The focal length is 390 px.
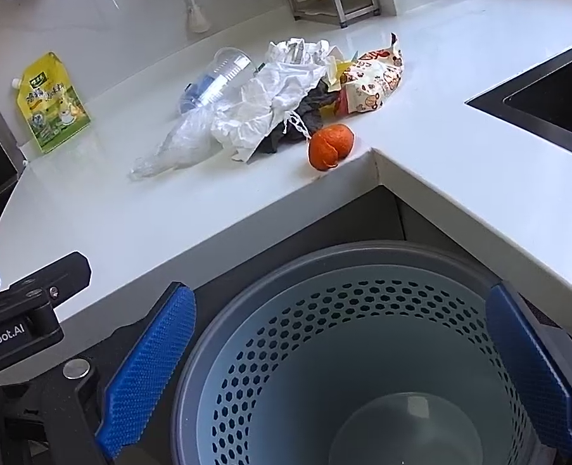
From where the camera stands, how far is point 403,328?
0.36 meters

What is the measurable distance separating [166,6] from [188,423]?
73.1 centimetres

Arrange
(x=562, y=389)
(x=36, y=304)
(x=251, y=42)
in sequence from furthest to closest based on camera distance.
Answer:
(x=251, y=42), (x=36, y=304), (x=562, y=389)

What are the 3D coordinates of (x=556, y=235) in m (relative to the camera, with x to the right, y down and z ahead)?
(0.145, 0.005, 0.174)

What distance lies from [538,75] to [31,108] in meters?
0.85

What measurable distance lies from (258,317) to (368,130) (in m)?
0.18

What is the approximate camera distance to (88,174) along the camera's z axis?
0.49 m

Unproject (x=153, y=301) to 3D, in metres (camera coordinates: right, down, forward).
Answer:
(-0.106, 0.056, 0.295)

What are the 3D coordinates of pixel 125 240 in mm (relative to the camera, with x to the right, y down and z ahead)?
(-142, 9, 322)

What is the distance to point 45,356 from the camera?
11.12 inches

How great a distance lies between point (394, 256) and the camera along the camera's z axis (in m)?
0.30

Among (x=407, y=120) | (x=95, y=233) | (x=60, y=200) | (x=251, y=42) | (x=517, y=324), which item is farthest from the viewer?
(x=251, y=42)

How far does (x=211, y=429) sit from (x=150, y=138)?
14.50 inches

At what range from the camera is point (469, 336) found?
299mm

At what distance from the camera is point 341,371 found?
406 millimetres

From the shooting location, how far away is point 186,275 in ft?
0.97

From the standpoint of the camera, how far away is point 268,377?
359 mm

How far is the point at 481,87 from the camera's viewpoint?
0.31 meters

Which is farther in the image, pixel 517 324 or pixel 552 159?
pixel 552 159

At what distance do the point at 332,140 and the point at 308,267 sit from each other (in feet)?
0.35

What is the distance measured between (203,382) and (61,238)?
22.3 centimetres

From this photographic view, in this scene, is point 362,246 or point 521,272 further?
point 362,246

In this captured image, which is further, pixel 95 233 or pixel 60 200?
pixel 60 200
